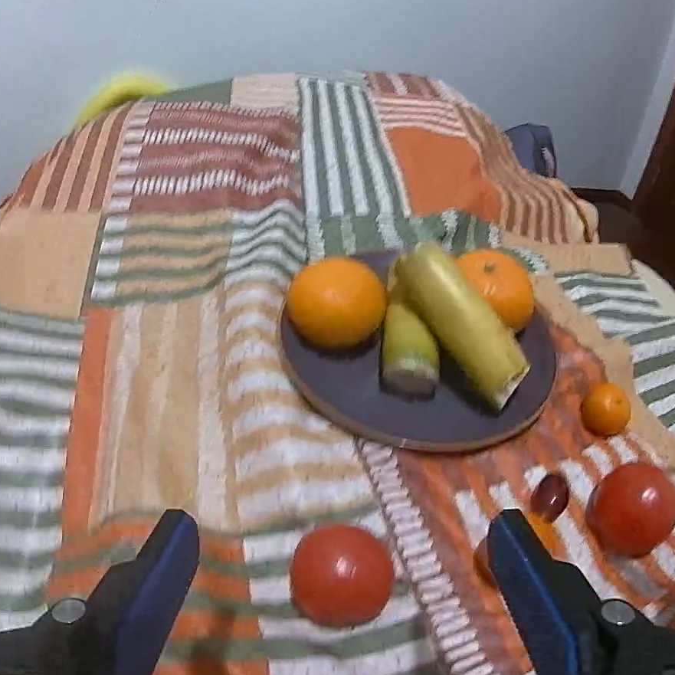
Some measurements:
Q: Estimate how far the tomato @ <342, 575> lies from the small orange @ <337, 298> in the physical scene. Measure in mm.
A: approximately 170 mm
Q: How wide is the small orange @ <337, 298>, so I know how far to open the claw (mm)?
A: approximately 61 mm
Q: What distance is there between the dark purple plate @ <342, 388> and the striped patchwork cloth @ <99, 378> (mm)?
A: approximately 164 mm
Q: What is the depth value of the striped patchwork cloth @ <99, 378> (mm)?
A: approximately 287 mm
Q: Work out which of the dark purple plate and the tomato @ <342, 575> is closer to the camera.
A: the tomato
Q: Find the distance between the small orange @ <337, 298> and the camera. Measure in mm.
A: approximately 288 mm
